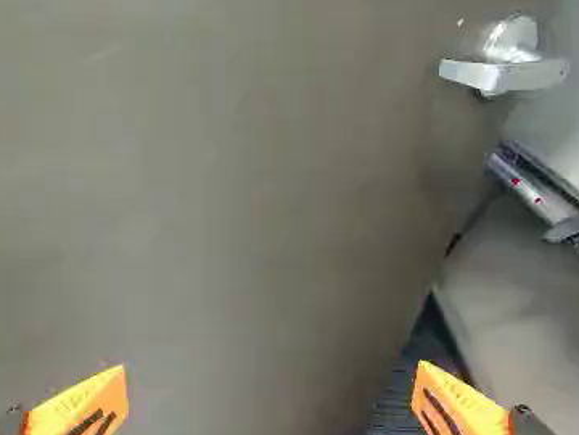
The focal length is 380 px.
Question: Are the camera and the surface at (5,203) separated by more than 130mm?
(A) No
(B) Yes
Answer: (B)

Question: how far apart the surface at (251,323) and the door at (139,173)
(A) 120mm
(B) 247mm
Answer: (B)

Question: Quick one: depth of the door at (139,173)?
(A) 320mm
(B) 1729mm
(C) 561mm
(D) 985mm
Answer: (A)

Question: Distance of the surface at (251,323) from the lens?
(A) 744mm
(B) 481mm
Answer: (B)

Question: How far apart are the surface at (336,70) and the surface at (5,203) in real space, point to point?
(A) 296mm
(B) 616mm
Answer: (A)

